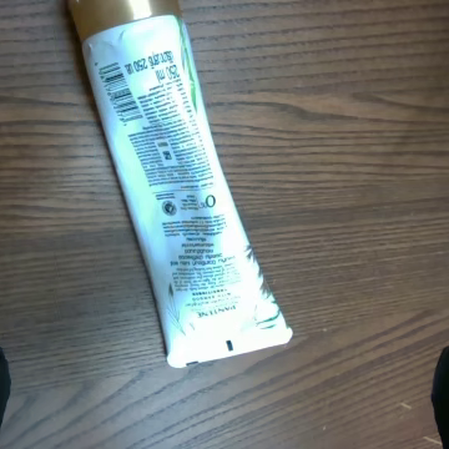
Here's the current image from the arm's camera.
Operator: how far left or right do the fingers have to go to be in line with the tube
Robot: 0.2 inches right
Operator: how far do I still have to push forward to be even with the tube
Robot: ~4.5 inches
